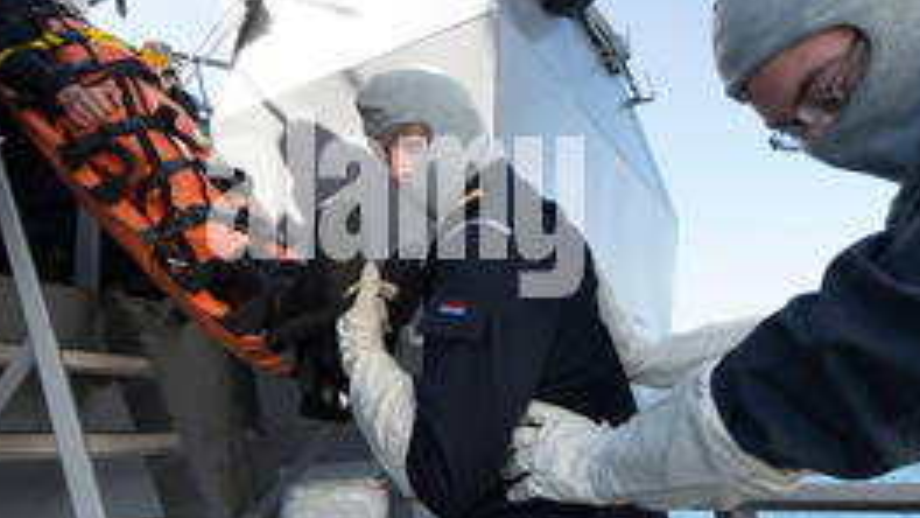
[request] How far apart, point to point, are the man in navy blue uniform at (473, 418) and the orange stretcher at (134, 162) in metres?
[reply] 1.18m
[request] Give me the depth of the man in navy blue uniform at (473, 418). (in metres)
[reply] 1.22m
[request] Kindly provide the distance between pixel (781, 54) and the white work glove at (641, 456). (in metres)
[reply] 0.52m
